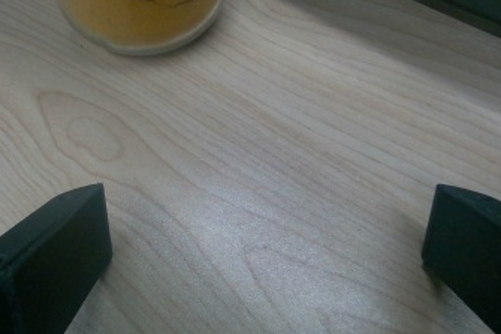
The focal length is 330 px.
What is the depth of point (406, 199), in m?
0.10
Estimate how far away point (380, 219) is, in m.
0.10
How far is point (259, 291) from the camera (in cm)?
8.8
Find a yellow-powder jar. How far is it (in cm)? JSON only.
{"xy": [139, 17], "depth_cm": 10.6}
